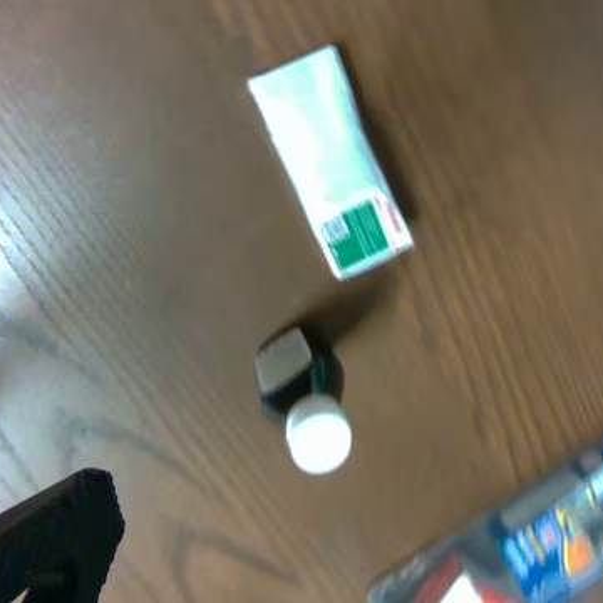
- Please tell me how long the white-and-green Panadol box is. In cm, please. A rough figure will do. Reply in plain English.
- Measured end to end, the white-and-green Panadol box is approximately 12 cm.
- How broad is the white-and-green Panadol box, in cm? A rough figure will do. Reply in plain English.
- The white-and-green Panadol box is approximately 5 cm in width.
- How wide must the gripper open to fit around the white cap, in cm? A rough figure will do. Reply in plain English.
- To fit around the white cap, the fingers should spread 3 cm.
- Give me the range from the camera to the white-and-green Panadol box. In cm, please. A rough figure will do. Reply in plain English.
- Relative to the camera, the white-and-green Panadol box sits at a depth of 29 cm.
- From where this photo was taken, how far away is the white cap, in cm? A rough figure will do. Reply in plain English.
- The white cap sits 26 cm from the camera.
